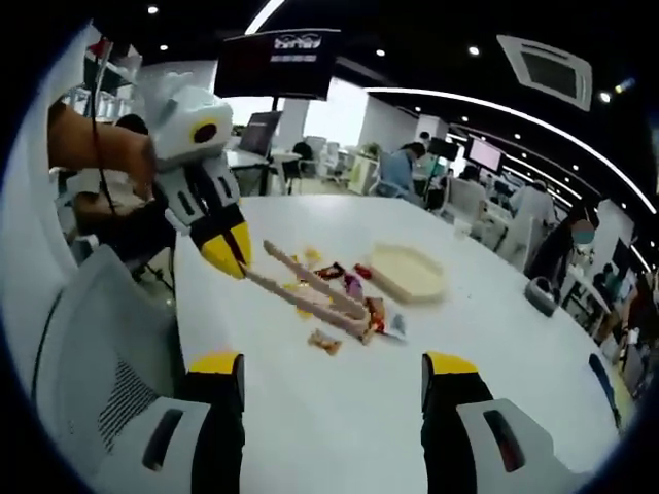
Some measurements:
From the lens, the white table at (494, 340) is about 35.9 centimetres away.
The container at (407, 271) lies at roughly 51.6 centimetres from the camera.
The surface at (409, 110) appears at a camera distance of 487.3 centimetres.
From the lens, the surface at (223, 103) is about 13.3 centimetres away.
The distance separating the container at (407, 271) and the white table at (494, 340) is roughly 27.9 centimetres.
